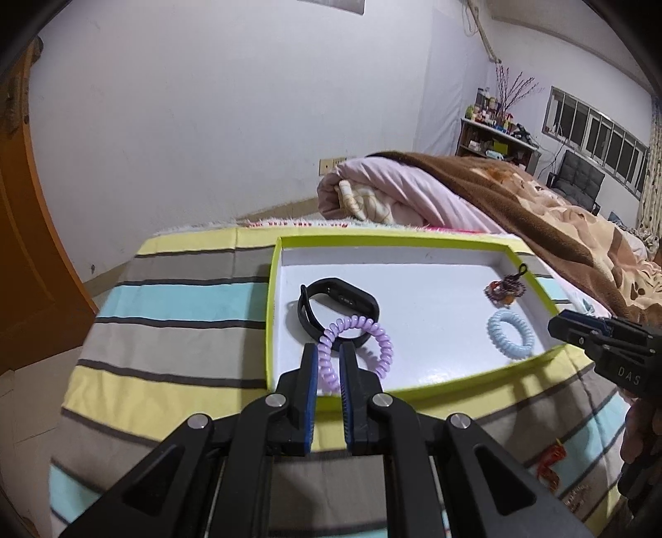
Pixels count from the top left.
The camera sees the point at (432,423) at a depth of 0.068 m.
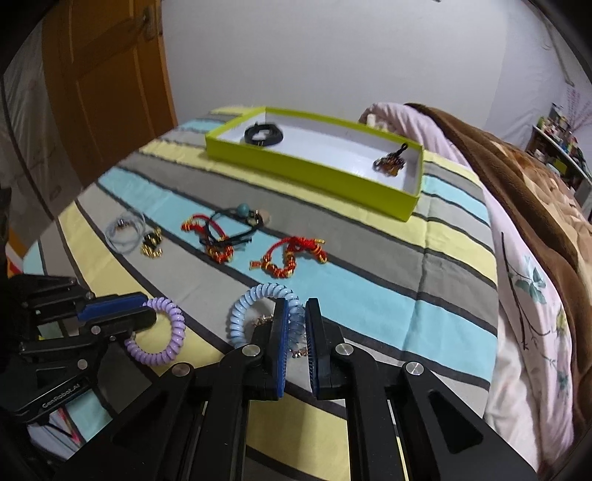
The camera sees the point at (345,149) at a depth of 0.307 m.
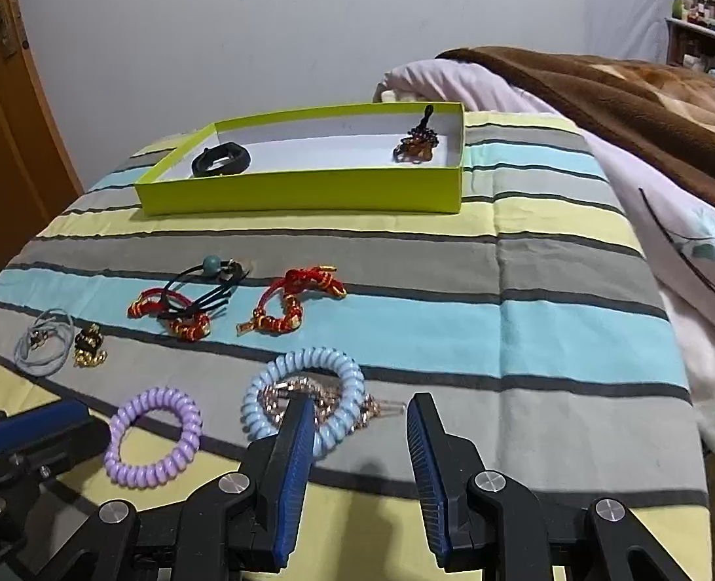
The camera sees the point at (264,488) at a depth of 0.076 m.
